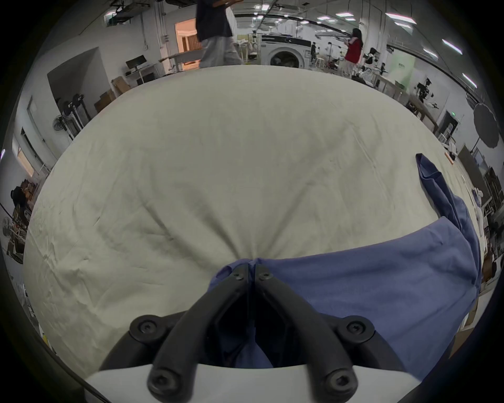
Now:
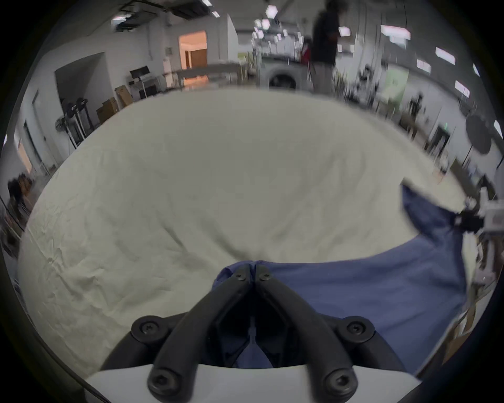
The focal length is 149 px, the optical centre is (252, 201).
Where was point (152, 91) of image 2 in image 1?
[149, 78]
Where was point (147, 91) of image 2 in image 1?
[145, 79]
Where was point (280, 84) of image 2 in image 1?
[282, 63]
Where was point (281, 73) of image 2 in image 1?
[283, 52]
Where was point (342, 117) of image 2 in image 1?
[350, 91]
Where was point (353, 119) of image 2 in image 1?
[361, 93]
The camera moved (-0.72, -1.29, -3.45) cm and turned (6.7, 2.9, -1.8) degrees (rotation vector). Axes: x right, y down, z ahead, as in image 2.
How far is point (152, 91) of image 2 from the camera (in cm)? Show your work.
In image 1: (149, 78)
Lens distortion: too large to triangulate
Depth by eye ≈ 353.0 cm
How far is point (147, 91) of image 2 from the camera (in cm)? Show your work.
In image 1: (145, 79)
Lens distortion: too large to triangulate
Depth by eye ≈ 340.0 cm
